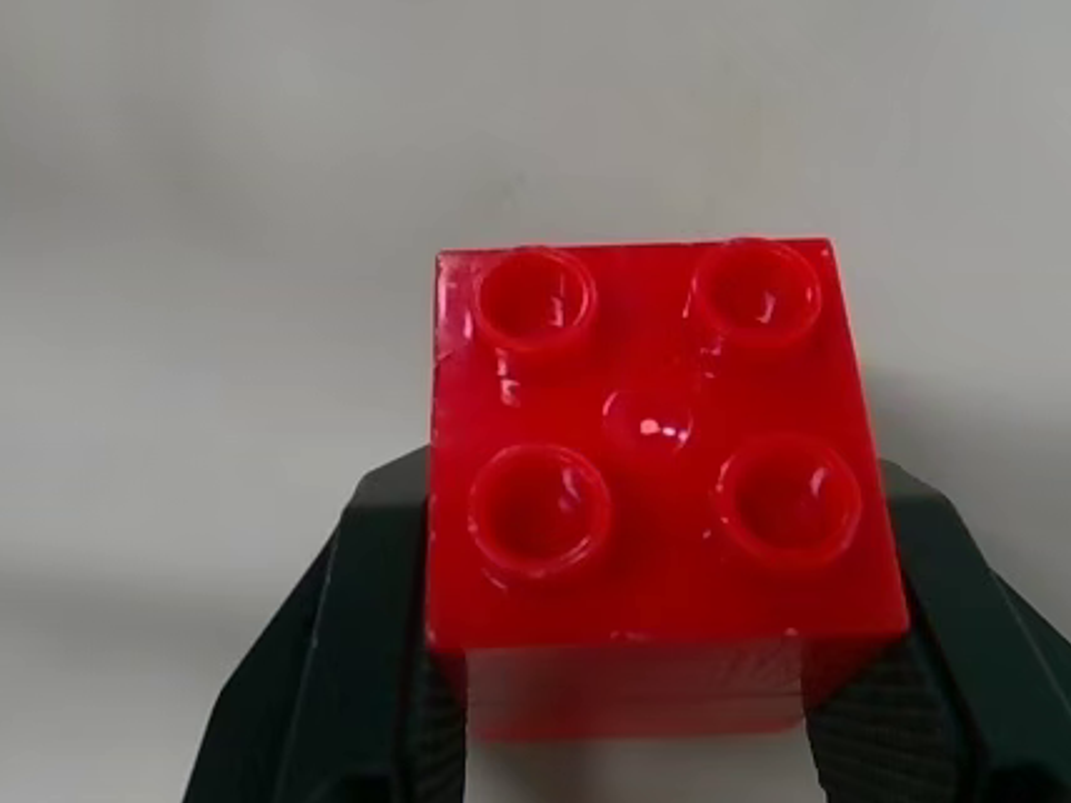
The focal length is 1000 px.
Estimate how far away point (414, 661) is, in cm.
6.7
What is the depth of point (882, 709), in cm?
7.0
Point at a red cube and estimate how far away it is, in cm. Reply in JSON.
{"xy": [666, 554], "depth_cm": 6.6}
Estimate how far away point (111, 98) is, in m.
0.13
